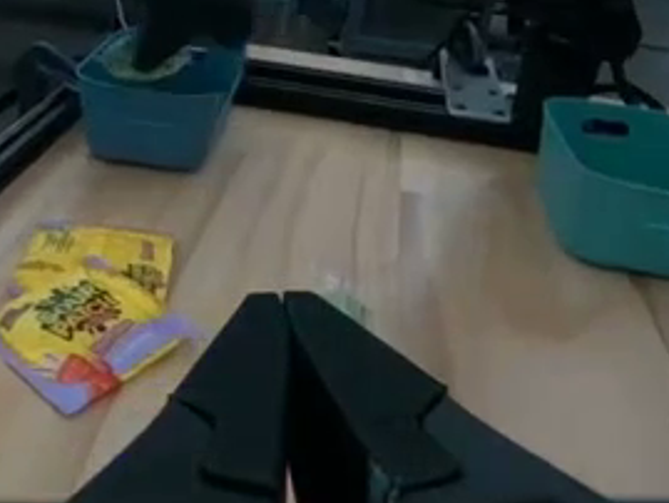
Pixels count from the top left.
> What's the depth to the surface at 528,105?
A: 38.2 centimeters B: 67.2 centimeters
B
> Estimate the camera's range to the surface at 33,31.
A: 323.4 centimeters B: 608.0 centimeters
A
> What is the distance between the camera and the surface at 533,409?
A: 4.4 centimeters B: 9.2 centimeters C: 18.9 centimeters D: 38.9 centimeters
D
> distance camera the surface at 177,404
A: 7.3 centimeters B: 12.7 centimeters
A
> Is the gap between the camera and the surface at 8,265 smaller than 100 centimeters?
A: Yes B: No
A
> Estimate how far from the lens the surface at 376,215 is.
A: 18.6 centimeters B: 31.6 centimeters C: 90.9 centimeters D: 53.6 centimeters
D
